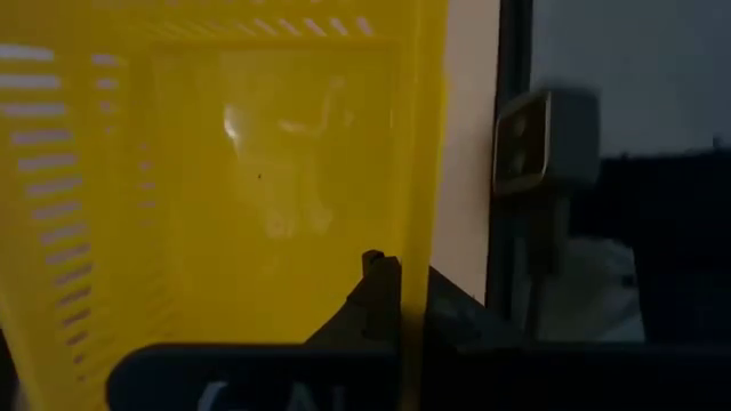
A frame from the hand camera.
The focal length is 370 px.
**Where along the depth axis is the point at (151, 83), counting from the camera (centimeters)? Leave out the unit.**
19.2

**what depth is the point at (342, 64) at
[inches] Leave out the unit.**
7.5

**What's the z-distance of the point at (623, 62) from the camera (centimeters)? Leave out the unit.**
21.9

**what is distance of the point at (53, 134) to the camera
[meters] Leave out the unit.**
0.148

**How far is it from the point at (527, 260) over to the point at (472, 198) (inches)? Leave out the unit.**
1.8

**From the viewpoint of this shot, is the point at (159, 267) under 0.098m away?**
Nope.

